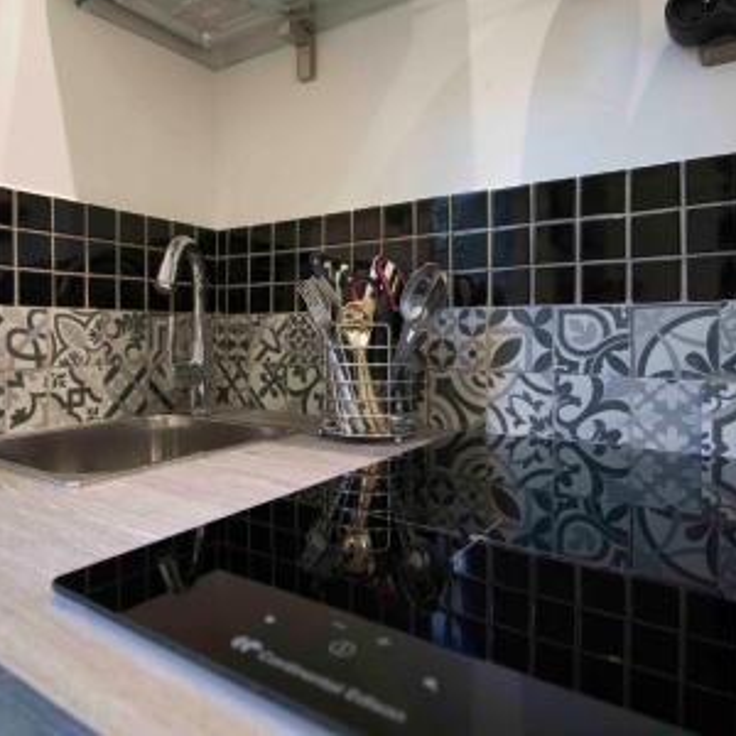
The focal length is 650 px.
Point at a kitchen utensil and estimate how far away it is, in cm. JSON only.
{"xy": [334, 352], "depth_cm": 70.1}
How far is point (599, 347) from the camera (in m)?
0.672
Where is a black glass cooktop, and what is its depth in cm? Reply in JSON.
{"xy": [496, 594], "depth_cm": 36.5}
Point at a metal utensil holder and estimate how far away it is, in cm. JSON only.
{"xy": [369, 391], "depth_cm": 70.1}
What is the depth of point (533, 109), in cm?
72.6
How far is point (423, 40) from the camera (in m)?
0.811
